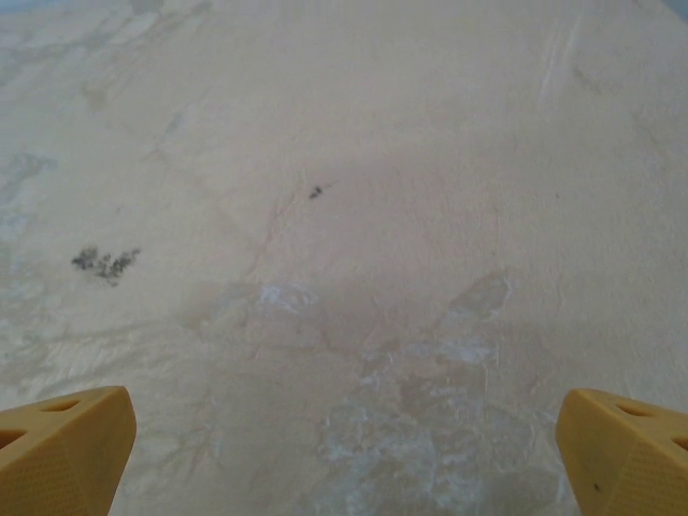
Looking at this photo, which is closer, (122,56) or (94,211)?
(94,211)

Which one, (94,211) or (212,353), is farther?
(94,211)

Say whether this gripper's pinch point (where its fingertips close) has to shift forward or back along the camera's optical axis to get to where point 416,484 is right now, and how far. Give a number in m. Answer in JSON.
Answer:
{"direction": "forward", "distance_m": 0.035}

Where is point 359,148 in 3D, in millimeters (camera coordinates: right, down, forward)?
(9, -53, 211)

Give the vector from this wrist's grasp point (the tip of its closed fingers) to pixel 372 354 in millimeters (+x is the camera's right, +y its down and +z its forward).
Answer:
(11, 2, 59)

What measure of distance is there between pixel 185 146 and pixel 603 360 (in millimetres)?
214

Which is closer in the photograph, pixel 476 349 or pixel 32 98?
pixel 476 349

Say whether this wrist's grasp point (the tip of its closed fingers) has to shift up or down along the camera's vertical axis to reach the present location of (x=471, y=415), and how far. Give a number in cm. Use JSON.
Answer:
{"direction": "down", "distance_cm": 1.8}

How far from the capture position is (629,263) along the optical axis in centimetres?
16.1

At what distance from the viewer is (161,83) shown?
261mm

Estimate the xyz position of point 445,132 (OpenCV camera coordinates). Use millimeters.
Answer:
(52, -61, 210)

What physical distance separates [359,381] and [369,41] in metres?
0.209

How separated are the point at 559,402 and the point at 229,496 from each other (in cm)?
11.0

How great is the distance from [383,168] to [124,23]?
0.810 feet

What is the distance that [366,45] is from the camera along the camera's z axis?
0.258 metres

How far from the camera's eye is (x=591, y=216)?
0.174 meters

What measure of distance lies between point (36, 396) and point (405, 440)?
0.453ft

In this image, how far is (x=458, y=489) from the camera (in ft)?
0.416

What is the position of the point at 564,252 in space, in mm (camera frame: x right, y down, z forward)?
(88, -1, 167)

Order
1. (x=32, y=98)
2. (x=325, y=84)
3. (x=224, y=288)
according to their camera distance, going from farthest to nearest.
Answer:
(x=32, y=98)
(x=325, y=84)
(x=224, y=288)

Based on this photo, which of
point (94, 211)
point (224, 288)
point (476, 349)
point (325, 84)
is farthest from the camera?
point (325, 84)

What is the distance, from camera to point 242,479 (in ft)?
0.442

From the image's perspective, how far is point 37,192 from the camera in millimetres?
220

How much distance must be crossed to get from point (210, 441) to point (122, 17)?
12.57 inches

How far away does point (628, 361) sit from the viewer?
141mm

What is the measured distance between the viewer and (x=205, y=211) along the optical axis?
0.200 metres

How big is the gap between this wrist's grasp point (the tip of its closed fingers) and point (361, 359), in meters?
0.059
